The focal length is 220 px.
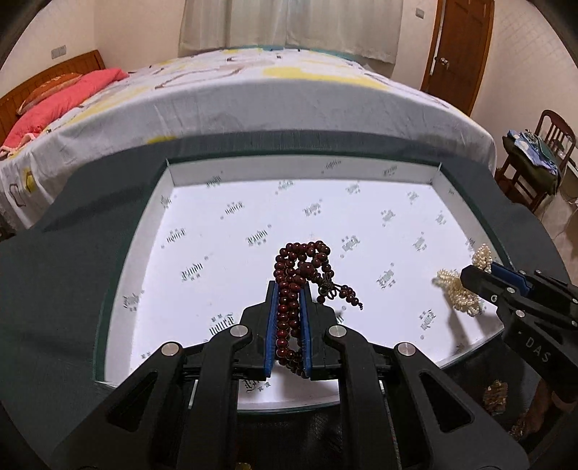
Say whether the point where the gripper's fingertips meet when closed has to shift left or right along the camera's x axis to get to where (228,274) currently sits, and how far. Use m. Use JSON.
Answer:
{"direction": "left", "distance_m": 0.044}

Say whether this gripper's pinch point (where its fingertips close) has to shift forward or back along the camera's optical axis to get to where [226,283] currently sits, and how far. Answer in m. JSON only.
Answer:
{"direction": "forward", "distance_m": 0.022}

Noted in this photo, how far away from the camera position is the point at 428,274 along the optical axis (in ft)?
0.54

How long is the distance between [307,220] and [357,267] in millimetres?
60

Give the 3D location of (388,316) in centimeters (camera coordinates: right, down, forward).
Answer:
(7.1, 5.9, 14.1)

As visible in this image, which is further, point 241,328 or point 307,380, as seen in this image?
point 307,380

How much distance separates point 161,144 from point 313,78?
0.953 feet

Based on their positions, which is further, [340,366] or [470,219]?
[470,219]

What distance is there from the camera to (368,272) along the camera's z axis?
0.16 metres

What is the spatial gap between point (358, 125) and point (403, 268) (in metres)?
0.30

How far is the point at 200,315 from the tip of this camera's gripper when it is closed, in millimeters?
63

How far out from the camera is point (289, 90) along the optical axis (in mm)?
324

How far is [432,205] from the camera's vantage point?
224 millimetres

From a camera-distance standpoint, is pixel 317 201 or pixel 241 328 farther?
pixel 317 201

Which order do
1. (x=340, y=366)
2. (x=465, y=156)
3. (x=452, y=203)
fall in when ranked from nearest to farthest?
(x=340, y=366) < (x=452, y=203) < (x=465, y=156)

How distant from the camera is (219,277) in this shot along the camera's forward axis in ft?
0.51

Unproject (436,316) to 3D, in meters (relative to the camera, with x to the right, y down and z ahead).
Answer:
(0.116, 0.065, 0.139)

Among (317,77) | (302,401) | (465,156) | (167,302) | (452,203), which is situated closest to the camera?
(302,401)

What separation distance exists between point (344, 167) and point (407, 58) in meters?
2.00

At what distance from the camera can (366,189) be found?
9.05 inches

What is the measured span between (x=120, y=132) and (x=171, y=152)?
179 mm

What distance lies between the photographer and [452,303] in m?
0.14

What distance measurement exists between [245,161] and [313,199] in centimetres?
7.9

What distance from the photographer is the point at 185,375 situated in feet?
0.18

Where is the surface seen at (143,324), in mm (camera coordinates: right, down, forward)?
(-103, 64, 123)

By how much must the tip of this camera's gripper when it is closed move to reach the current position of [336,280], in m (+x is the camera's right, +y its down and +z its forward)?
(0.035, -0.001, 0.028)

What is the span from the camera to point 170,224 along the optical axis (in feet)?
0.60
